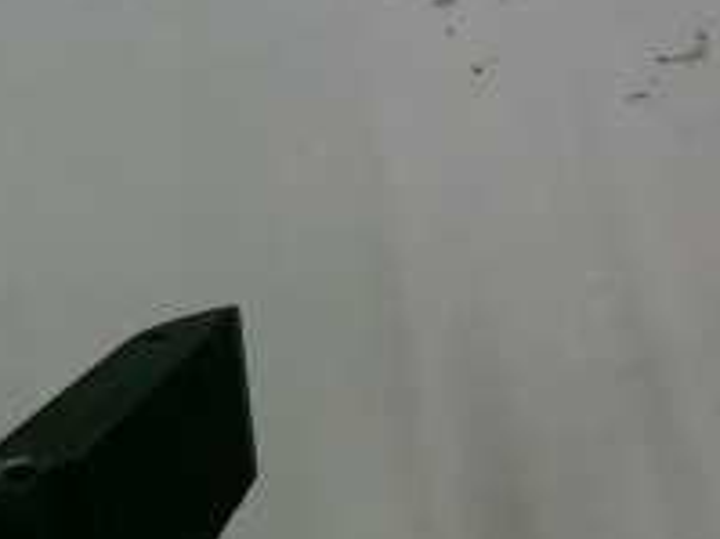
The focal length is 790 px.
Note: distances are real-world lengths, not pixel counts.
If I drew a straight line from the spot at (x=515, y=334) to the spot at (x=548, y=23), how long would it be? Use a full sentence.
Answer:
Measured in 3D, the distance from the spot at (x=515, y=334) to the spot at (x=548, y=23) is 0.084 m.
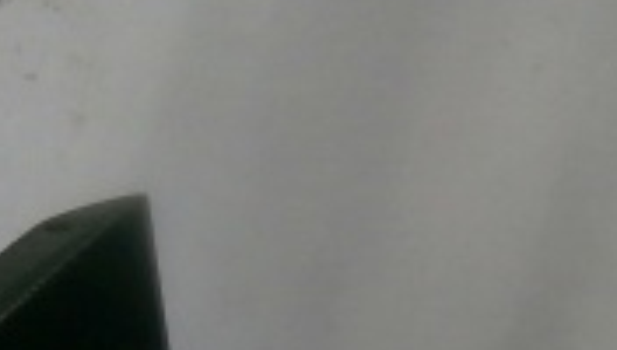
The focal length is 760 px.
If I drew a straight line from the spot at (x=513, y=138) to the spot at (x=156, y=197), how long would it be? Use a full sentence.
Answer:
Measured in 3D, the distance from the spot at (x=513, y=138) to the spot at (x=156, y=197) is 0.097 m.
